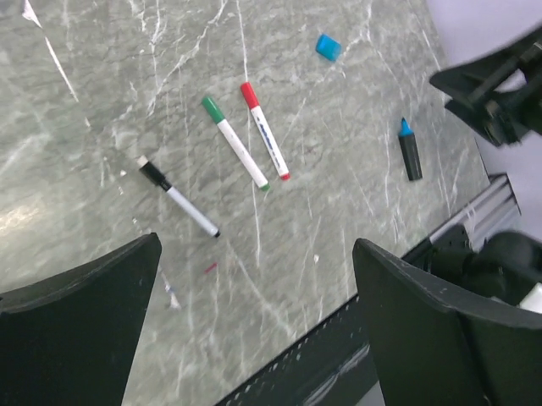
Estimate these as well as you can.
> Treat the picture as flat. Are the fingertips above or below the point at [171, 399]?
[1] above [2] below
1
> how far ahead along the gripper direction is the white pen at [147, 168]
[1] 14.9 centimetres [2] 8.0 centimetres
1
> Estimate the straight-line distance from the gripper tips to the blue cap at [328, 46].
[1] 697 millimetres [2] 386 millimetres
2
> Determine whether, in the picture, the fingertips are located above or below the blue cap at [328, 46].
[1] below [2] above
1
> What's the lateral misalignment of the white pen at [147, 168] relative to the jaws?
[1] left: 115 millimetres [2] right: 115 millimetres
1
